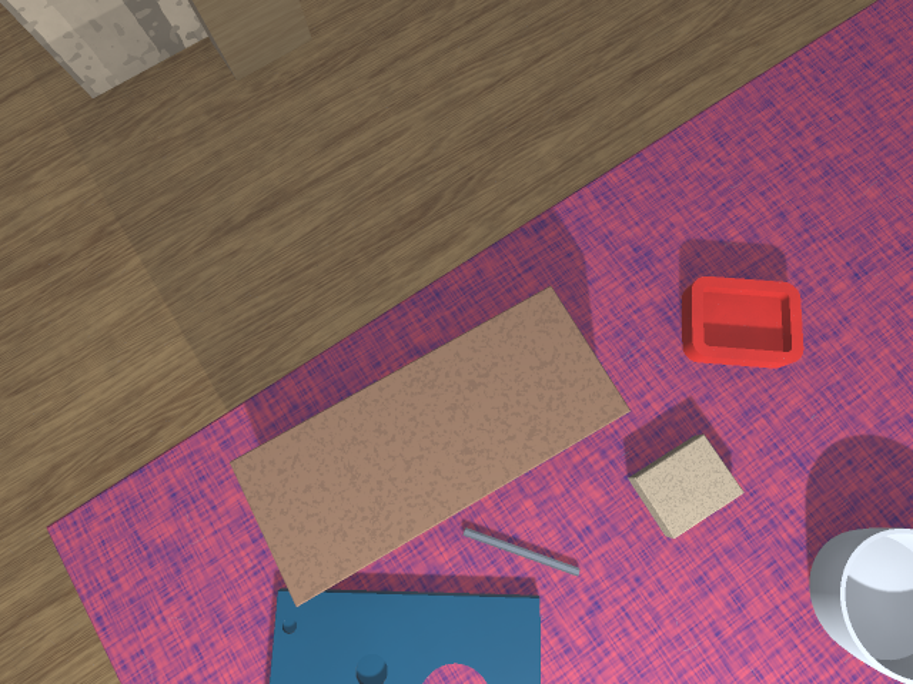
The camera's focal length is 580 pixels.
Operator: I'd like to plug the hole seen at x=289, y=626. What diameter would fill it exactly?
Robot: 0.010 m.
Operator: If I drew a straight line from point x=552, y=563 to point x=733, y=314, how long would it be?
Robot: 0.230 m.
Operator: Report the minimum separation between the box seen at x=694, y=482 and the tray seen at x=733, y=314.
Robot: 0.056 m.
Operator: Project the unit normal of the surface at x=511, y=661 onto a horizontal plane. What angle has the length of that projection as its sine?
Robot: 0°.
